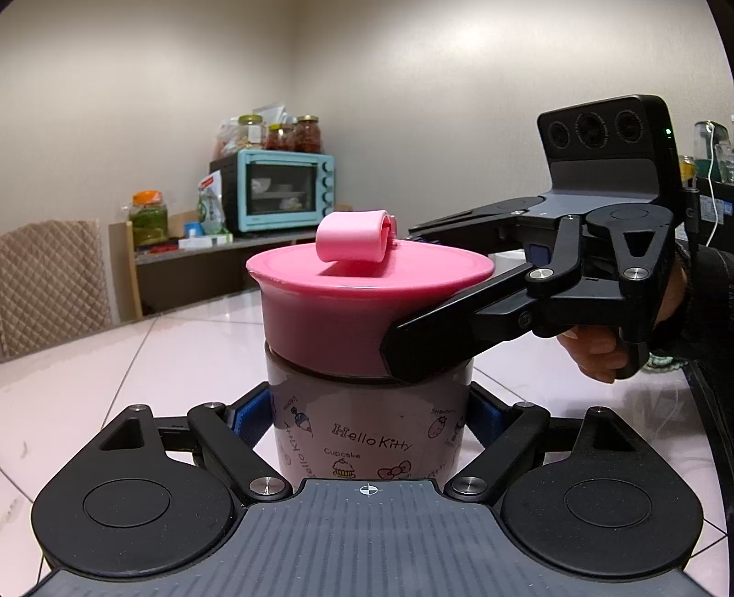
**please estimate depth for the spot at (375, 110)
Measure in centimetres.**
Close to 115.4 centimeters.

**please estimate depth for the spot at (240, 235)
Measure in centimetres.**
Close to 108.8 centimeters.

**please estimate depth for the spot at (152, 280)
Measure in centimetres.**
Close to 99.7 centimeters.

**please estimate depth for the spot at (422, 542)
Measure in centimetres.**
Close to 4.8 centimeters.

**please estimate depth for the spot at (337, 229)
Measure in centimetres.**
Close to 10.2 centimeters.

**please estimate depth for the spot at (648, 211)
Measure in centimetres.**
Close to 10.1 centimeters.

